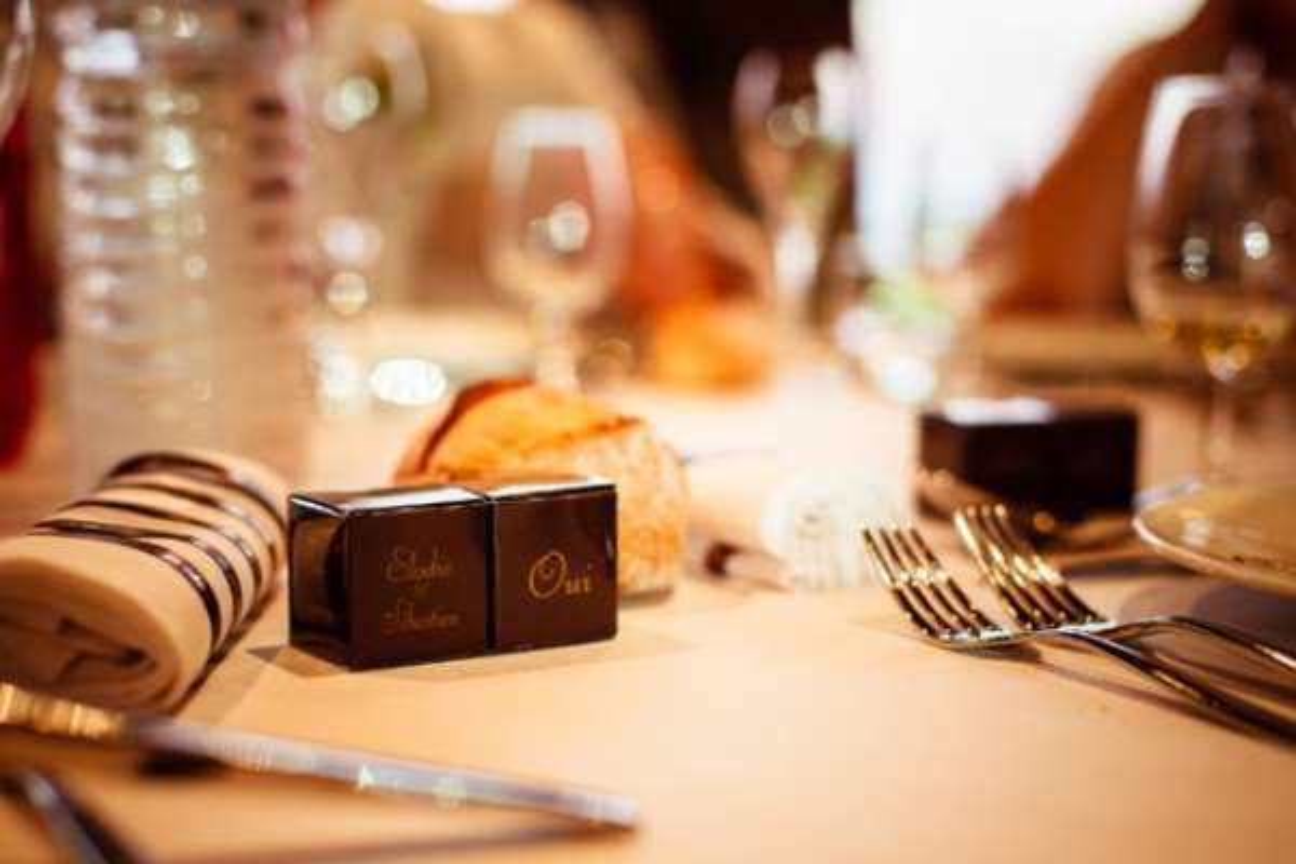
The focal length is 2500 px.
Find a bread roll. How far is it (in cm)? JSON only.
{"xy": [564, 448], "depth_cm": 86.7}
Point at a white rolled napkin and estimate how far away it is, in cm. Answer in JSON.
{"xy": [785, 519], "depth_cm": 89.8}
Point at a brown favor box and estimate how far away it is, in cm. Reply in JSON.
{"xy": [454, 569], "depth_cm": 78.7}
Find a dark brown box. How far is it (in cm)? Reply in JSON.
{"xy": [1035, 452], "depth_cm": 100.8}
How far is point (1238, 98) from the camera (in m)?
1.020
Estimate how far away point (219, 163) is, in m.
0.998
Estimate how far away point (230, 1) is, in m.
0.983
